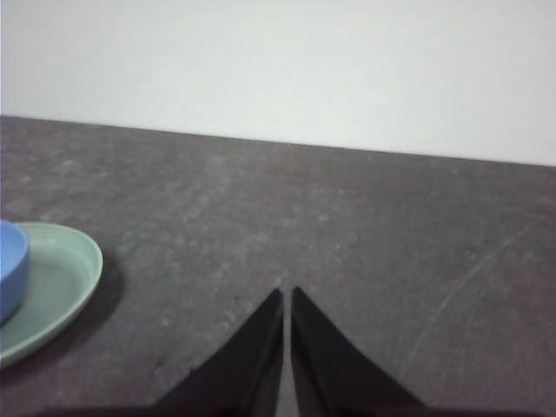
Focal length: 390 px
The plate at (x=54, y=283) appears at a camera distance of 352 millimeters.
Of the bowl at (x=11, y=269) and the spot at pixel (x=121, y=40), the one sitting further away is the spot at pixel (x=121, y=40).
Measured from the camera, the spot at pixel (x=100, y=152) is 645 millimeters away.
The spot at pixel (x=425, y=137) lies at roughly 684 millimeters from the camera.
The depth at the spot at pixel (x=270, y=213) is 490 millimeters.
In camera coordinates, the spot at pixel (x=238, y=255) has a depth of 404 millimeters.
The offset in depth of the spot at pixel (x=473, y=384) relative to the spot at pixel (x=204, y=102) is -441 millimeters.
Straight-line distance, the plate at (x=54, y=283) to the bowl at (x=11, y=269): 84 millimeters.
